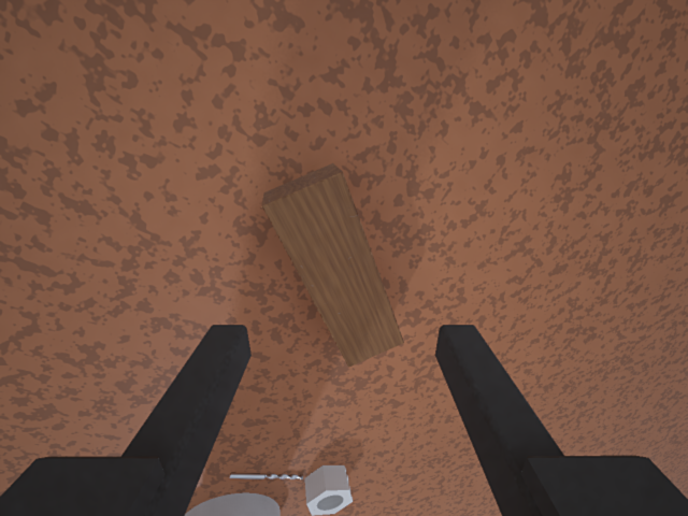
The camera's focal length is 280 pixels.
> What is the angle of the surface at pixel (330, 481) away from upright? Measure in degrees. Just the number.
0
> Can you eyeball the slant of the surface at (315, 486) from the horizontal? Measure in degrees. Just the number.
90
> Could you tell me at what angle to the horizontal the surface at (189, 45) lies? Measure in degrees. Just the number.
0
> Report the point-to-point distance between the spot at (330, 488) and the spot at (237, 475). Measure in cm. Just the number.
8.0
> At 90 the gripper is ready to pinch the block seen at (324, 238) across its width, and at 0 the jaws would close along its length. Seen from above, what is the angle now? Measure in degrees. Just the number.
70
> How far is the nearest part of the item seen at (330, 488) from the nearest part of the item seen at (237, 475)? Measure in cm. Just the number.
0.5
